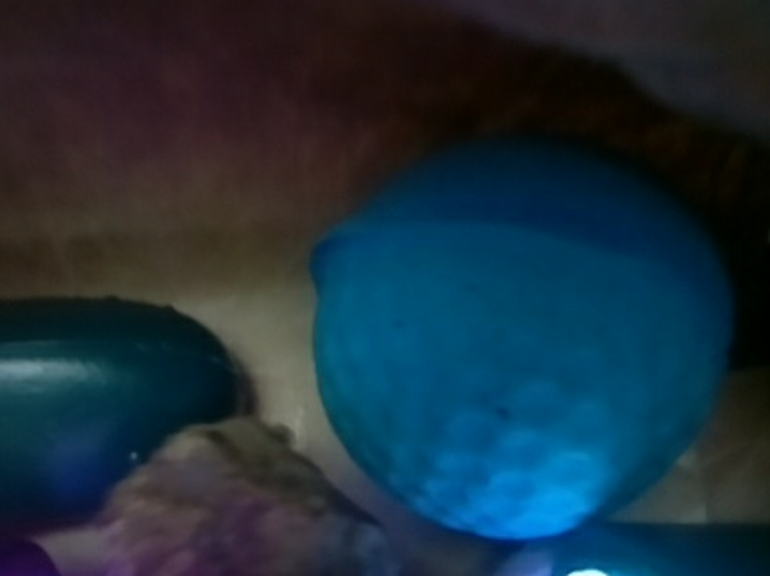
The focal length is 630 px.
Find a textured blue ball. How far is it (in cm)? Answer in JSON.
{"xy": [523, 343], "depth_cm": 5.1}
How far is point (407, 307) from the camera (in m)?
0.054
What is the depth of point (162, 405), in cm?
6.6
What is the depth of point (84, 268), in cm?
7.8
